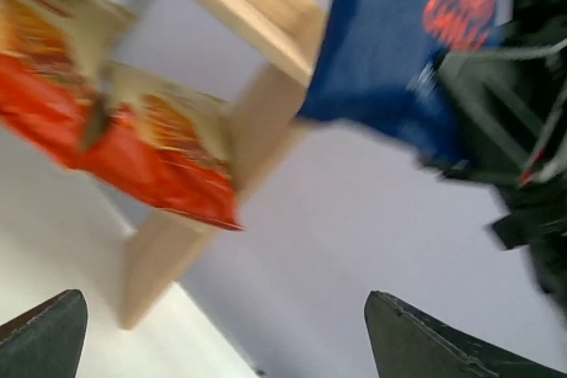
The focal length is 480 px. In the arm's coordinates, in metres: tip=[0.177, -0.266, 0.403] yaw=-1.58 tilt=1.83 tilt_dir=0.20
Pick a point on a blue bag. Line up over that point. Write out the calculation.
Blue bag: at (410, 3)
Where the gripper would land: below the image
Gap right in the image ≈ 0.013 m
Gap up in the image ≈ 0.112 m
Image right, in the arm's axes = (cos(yaw), sin(yaw)) = (cos(-1.58), sin(-1.58)) = (-0.009, -1.000)
Image up, in the arm's axes = (-sin(yaw), cos(yaw)) = (1.000, -0.009)
Move = gap right × image right + gap up × image up = 0.013 × (-0.009, -1.000) + 0.112 × (1.000, -0.009) = (0.112, -0.014) m
New position = tip + move = (0.177, -0.266) + (0.112, -0.014) = (0.289, -0.280) m
Length of the move = √(0.112² + (-0.014)²) = 0.113 m
Lined up to begin with (within 0.02 m)? 0.113 ≥ 0.02, so no
